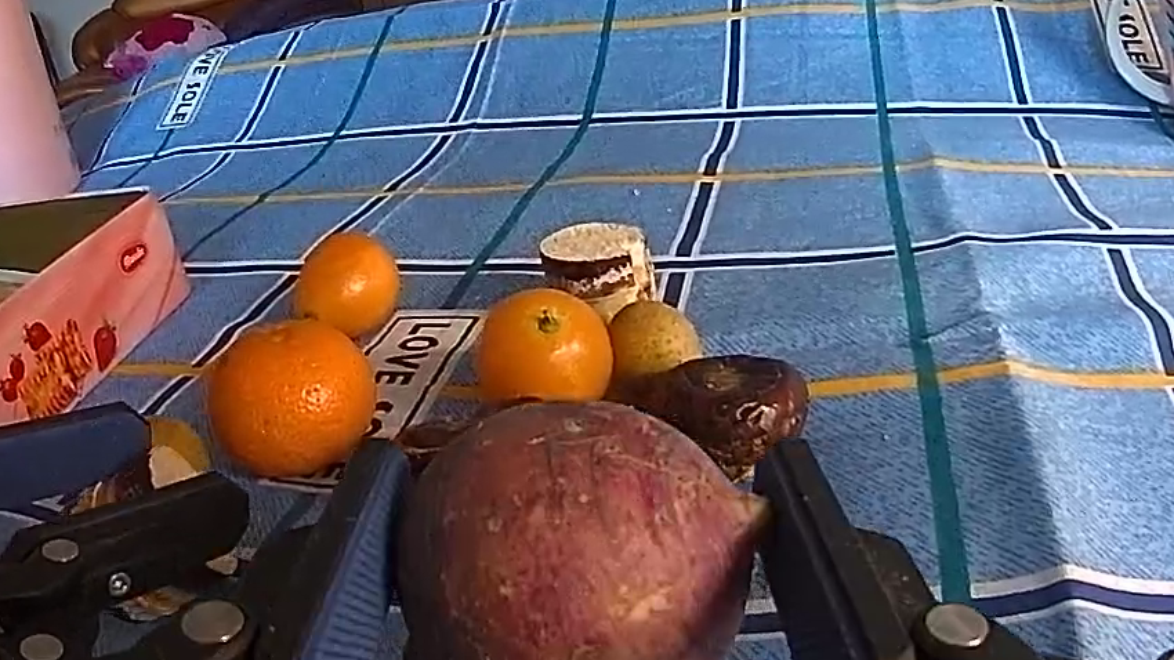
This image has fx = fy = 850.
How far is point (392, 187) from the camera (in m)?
0.415
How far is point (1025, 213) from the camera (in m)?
0.288
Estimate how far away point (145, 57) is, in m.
3.262
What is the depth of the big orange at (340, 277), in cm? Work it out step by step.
Real size ~ 3.4 cm
Edges: (304, 262), (396, 301)
Apparent size = sqrt((396 - 304)**2 + (301 - 262)**2) = 100 px
Depth = focal length * real size / apparent size = 850 * 3.4 / 100 = 28.9 cm
